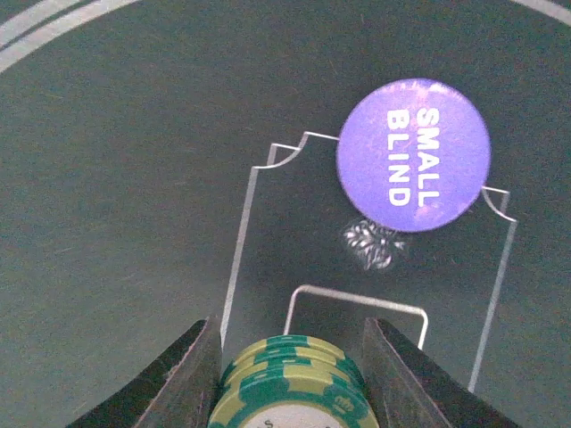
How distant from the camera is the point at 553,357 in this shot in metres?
0.116

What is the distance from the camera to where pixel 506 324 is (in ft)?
0.378

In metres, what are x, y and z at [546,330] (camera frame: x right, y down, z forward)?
(0.088, 0.038, 0.115)

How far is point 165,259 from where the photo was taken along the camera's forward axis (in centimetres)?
11.6

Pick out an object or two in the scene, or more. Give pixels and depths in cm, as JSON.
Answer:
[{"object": "green chips", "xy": [291, 389], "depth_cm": 7.4}]

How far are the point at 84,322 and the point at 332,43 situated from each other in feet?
0.406

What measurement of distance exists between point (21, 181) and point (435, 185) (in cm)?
13.5

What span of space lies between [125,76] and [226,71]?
1.29 inches

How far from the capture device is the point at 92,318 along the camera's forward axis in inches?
4.66

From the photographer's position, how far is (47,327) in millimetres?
119

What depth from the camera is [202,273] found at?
0.381 ft

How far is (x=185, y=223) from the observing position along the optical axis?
0.115 meters

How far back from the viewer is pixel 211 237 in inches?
4.53

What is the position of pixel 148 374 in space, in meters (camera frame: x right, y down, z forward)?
(-0.024, 0.029, 0.062)

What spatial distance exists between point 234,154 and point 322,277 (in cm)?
4.9
